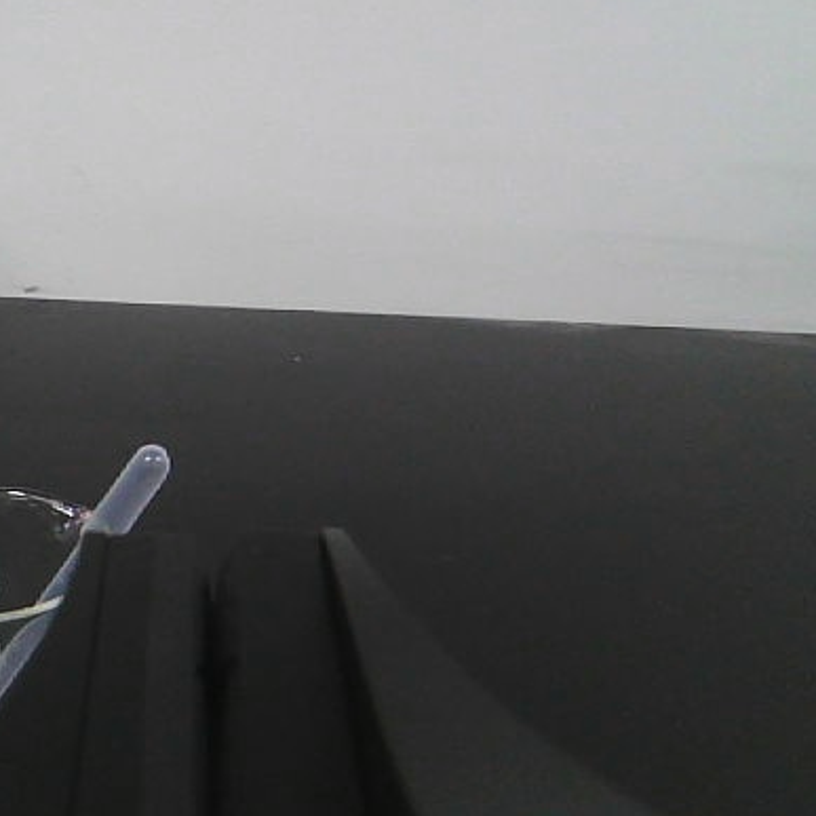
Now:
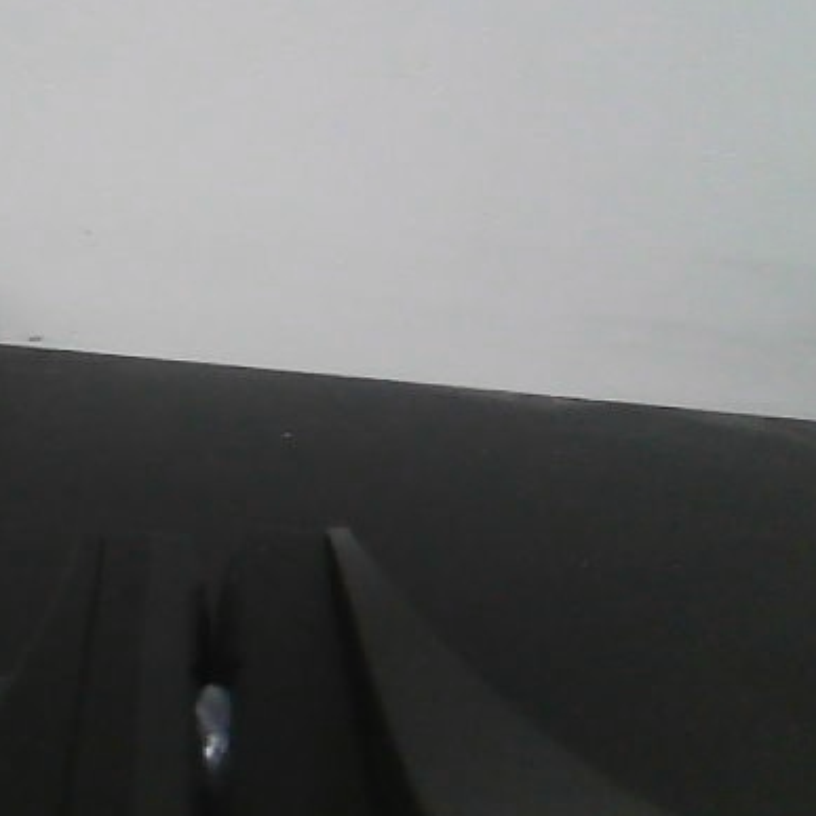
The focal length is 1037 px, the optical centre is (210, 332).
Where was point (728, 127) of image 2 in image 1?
[730, 27]
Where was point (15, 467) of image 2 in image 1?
[11, 390]
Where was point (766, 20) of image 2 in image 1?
out of view
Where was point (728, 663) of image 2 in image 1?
[777, 531]
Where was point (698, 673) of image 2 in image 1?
[746, 540]
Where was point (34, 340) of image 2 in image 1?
[30, 291]
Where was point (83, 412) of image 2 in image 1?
[81, 346]
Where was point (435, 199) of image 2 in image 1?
[434, 118]
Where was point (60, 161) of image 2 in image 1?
[47, 98]
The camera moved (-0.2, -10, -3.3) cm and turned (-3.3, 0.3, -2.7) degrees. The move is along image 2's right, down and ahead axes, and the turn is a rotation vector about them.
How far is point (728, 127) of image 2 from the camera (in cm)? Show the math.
Same point in image 1: (730, 27)
Lens distortion: small
Corrected for the turn = (730, 27) rotated by (3.3, -0.3, 2.7) degrees = (748, -13)
Parallax in y = -13 - 127 = -140 px
Pixels from centre = -13 - 332 = -345 px
Depth = (focal length × move down - pixels from centre × move ahead) / parallax = (1037 × (-10) - (-345) × (-3.3)) / (-140) = (-10370 - 1138.5) / (-140) = -11508.5 / (-140) = 82.2 cm
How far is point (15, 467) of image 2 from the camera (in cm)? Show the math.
Same point in image 1: (11, 390)
Lens distortion: small
Corrected for the turn = (11, 390) rotated by (3.3, -0.3, 2.7) degrees = (5, 321)
Parallax in y = 321 - 467 = -146 px
Pixels from centre = 321 - 332 = -11 px
Depth = (focal length × move down - pixels from centre × move ahead) / parallax = (1037 × (-10) - (-11) × (-3.3)) / (-146) = (-10370 - 36.3) / (-146) = -10406.3 / (-146) = 71.3 cm
